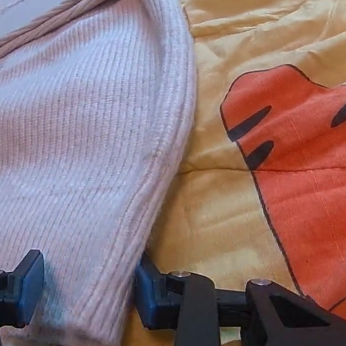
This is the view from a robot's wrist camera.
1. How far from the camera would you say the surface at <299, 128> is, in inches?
6.5 inches.
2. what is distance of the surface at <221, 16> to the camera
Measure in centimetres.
26.8 centimetres.
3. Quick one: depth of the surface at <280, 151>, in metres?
0.166 metres.
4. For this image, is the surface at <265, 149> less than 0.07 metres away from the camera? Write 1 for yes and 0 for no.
0
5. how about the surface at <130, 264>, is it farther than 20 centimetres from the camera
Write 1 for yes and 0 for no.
0
